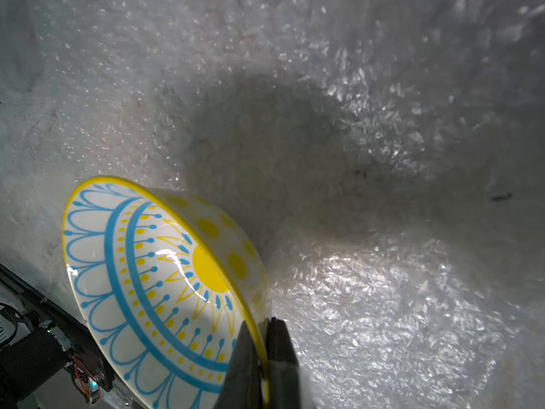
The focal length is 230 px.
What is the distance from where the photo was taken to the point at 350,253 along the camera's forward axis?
0.412ft

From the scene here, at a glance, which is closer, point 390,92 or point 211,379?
point 390,92

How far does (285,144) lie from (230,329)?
10.9cm

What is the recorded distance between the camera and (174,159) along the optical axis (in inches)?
5.82

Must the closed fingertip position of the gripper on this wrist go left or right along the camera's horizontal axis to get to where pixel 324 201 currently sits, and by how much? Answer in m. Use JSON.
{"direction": "right", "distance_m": 0.032}

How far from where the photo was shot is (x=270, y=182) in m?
0.13

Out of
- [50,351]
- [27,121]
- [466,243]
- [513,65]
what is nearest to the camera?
[513,65]

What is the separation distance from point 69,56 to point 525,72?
0.811ft

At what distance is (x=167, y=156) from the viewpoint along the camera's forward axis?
14.9 cm

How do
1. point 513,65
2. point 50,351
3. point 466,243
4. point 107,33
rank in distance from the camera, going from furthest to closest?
1. point 50,351
2. point 107,33
3. point 466,243
4. point 513,65

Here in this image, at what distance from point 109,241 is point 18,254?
34.6 cm

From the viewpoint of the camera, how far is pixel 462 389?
12.7cm

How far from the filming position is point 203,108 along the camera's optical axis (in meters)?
0.13

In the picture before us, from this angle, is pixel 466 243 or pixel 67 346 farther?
pixel 67 346

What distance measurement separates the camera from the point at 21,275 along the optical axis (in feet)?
1.11

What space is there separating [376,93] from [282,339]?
0.321 feet

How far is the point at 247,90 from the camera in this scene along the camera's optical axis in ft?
0.38

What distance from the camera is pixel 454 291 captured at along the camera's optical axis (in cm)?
11.3

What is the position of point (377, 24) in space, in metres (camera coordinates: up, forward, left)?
(0.066, 0.091, -0.040)

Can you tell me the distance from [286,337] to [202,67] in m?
0.13

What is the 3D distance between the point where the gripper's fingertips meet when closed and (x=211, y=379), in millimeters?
57

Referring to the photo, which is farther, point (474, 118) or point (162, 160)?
point (162, 160)

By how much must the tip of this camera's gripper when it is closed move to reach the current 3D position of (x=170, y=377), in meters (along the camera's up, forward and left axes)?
(-0.040, 0.030, 0.052)

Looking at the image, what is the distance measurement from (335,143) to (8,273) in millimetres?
550

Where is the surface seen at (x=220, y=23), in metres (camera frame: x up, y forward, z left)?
(0.083, 0.111, 0.026)

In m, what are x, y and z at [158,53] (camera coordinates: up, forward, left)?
(0.081, 0.127, 0.066)

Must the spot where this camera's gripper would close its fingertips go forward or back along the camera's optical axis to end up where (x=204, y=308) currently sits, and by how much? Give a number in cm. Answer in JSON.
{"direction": "forward", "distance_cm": 5.3}
